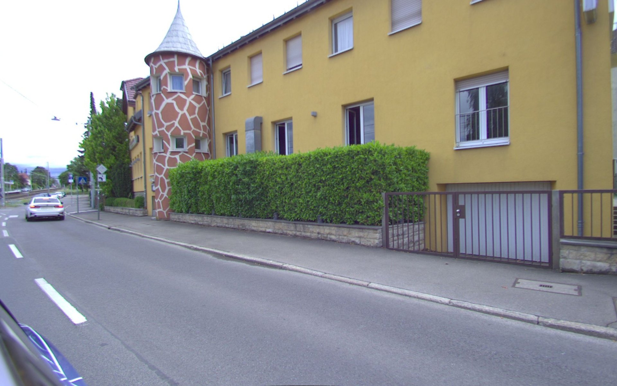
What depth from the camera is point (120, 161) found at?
2526 cm

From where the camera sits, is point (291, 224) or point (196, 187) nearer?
point (291, 224)

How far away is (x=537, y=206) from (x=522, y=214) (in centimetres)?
40

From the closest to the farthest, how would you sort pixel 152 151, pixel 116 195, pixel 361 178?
pixel 361 178
pixel 152 151
pixel 116 195

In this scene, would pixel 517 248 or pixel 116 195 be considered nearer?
pixel 517 248

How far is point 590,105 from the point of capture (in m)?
7.16

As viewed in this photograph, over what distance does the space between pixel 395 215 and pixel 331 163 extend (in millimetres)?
2152

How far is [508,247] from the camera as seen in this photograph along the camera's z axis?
8773 mm

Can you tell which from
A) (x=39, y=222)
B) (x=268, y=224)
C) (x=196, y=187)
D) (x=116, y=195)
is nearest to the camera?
(x=268, y=224)

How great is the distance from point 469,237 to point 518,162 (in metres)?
2.47

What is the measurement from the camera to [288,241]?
9.19 m

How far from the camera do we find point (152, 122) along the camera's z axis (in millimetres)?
16587

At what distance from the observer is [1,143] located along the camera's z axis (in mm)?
45066

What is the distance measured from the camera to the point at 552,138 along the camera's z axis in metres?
7.62

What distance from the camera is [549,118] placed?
25.1ft

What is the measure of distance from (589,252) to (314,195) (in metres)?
5.95

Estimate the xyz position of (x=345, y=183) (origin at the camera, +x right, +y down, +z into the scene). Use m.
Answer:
(1.11, -0.23, 8.52)

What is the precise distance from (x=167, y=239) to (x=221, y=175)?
2.96 metres

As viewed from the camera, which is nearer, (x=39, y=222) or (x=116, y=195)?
(x=39, y=222)

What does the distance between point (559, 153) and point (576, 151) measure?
304 millimetres

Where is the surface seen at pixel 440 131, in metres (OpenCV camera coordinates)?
(3.99, -1.73, 9.36)

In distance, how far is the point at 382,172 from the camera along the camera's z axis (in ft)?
26.0

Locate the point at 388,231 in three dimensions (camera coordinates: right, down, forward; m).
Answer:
(2.11, 0.95, 7.96)
